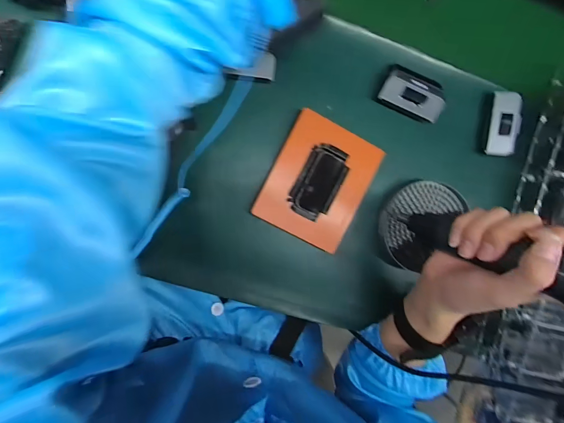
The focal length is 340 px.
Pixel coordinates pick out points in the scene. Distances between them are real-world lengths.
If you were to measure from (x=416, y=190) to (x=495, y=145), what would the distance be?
0.369ft

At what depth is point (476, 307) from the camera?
280mm

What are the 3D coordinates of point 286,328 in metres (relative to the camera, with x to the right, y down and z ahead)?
(0.008, 0.185, 0.540)

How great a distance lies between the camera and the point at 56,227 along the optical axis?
18.5 centimetres

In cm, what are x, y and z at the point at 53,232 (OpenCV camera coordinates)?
(-12.3, 1.1, 18.3)

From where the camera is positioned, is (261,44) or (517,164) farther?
(517,164)

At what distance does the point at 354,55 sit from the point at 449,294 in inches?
12.24

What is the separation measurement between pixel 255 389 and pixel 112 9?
365mm

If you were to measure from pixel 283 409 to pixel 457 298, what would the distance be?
20.1 cm

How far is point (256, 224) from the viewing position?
0.398 metres

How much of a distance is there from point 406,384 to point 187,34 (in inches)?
16.01

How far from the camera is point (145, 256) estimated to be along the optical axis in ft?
1.255

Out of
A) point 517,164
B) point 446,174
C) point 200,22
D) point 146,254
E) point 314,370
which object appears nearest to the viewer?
point 200,22

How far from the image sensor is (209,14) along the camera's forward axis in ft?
0.741

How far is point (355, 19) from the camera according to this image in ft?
1.961

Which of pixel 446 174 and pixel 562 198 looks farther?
pixel 446 174

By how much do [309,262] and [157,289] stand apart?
10.18 inches

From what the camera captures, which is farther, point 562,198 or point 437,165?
point 437,165

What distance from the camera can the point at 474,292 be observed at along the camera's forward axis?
0.910 ft

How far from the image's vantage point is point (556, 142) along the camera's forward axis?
40.6 cm

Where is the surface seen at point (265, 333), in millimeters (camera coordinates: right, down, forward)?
(-25, 191, 532)

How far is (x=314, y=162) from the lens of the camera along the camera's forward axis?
1.328 ft

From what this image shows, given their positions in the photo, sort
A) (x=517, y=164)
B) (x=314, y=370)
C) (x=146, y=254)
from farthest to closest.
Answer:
1. (x=314, y=370)
2. (x=517, y=164)
3. (x=146, y=254)
